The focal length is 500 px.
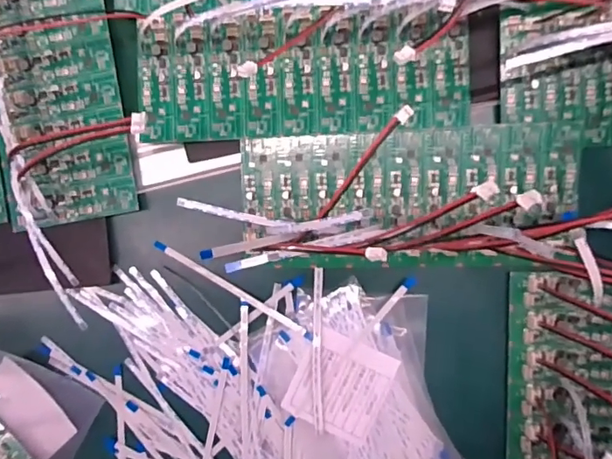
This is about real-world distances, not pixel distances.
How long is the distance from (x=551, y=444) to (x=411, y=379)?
88mm

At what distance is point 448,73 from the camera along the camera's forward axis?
0.306m

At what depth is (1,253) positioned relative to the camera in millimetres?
310

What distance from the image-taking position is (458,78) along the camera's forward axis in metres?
0.307

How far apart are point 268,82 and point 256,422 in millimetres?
212

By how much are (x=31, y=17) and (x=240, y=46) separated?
5.36 inches

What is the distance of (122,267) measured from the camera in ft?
1.040

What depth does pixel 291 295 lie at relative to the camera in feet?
1.031

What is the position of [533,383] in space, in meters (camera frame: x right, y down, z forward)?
(0.135, 0.093, 0.311)

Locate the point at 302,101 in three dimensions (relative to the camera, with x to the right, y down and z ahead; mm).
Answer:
(-3, -76, 306)

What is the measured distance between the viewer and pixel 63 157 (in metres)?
0.304

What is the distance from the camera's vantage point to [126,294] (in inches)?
12.41

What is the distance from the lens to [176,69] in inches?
12.15

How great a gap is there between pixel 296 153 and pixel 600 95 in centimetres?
17.7

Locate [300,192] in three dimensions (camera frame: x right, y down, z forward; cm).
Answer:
(-0.5, -2.2, 31.1)

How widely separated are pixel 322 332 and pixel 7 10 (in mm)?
283

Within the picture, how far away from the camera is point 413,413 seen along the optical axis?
307 millimetres

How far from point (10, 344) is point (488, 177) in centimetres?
33.2
